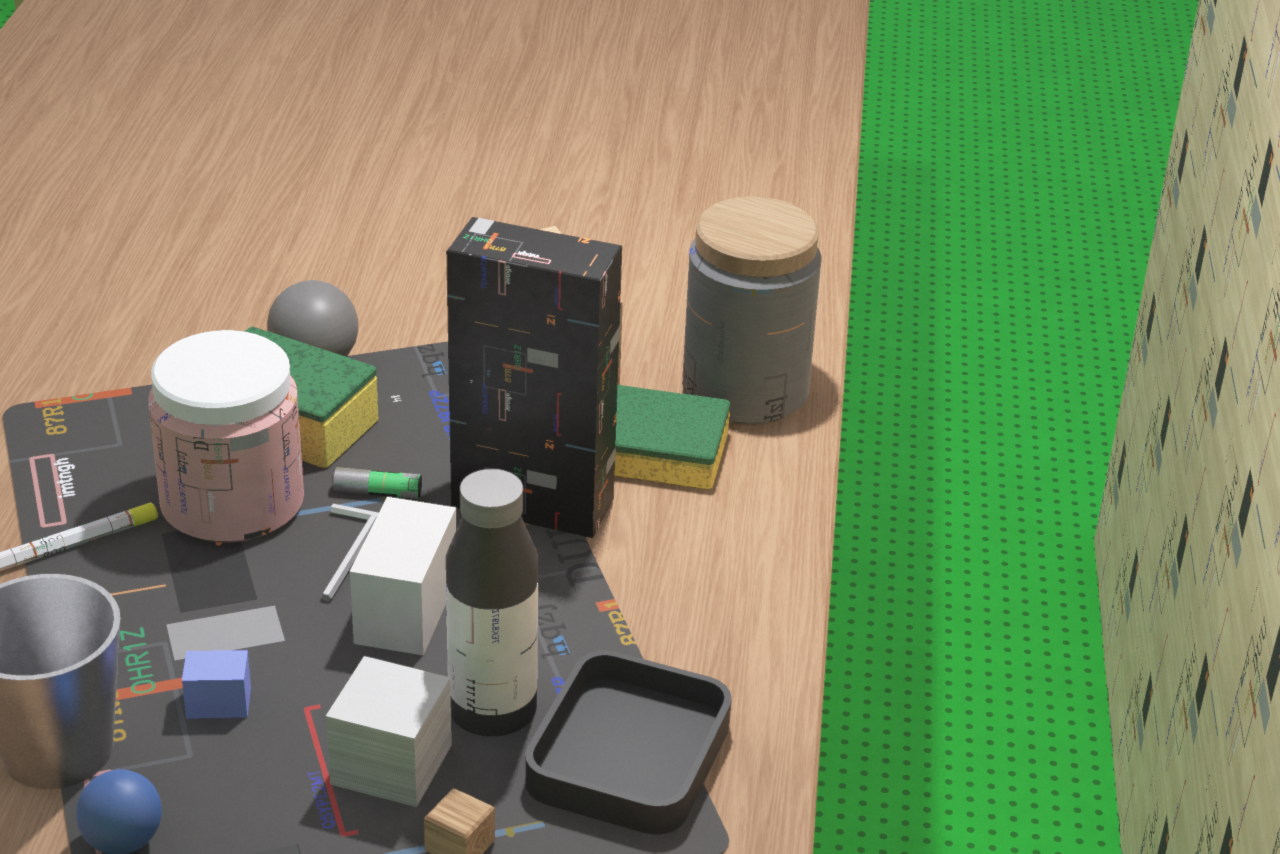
Between the cube at <389, 731> and the spot at pixel <892, 239>, the distance is 1.91 m.
Seen from the camera, the hex key at <353, 549> lies at a depth of 1.25 m.
Measured from the camera, the cup at <68, 702> is 1.06 m away.
The photo places the cube at <389, 731> at a depth of 1.07 m.
